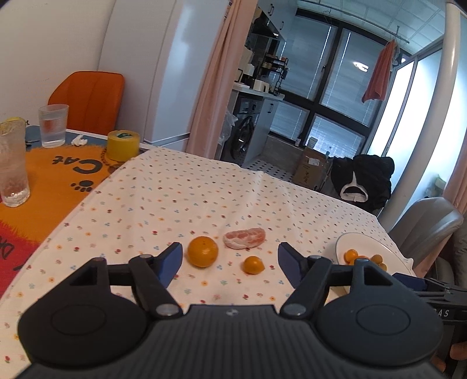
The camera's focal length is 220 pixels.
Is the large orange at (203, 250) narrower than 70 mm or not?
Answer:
yes
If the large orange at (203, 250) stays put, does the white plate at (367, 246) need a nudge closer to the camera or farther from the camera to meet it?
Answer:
closer
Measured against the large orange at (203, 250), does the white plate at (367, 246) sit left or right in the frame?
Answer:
right
